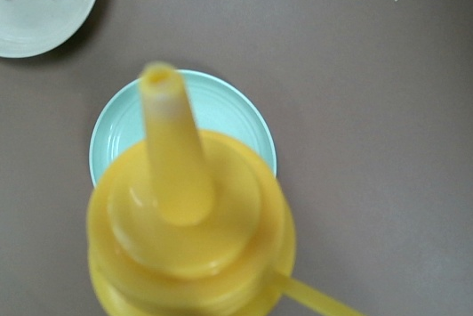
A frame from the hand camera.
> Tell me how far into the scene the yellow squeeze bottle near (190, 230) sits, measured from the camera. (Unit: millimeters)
98 millimeters
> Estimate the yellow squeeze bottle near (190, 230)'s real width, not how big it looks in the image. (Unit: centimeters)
7.1 centimeters
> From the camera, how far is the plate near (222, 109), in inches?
14.2 inches
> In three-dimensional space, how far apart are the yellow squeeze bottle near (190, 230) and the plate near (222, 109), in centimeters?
27.7 centimeters
